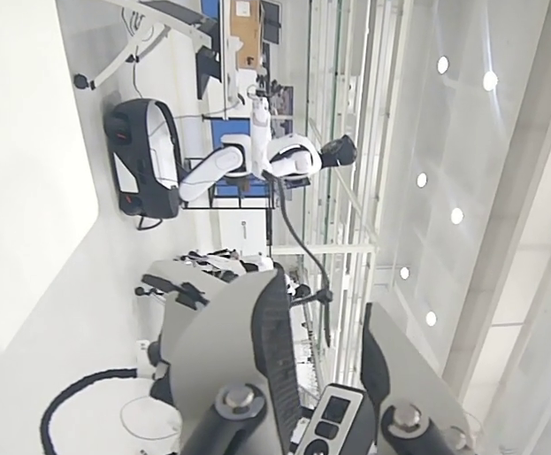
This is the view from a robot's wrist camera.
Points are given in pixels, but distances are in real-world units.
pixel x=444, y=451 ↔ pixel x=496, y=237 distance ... 5.52 m
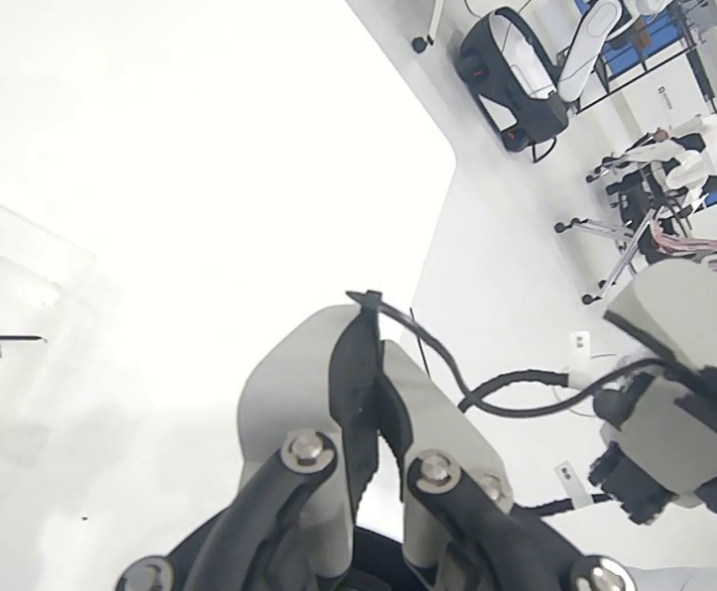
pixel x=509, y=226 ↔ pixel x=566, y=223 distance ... 0.76 m
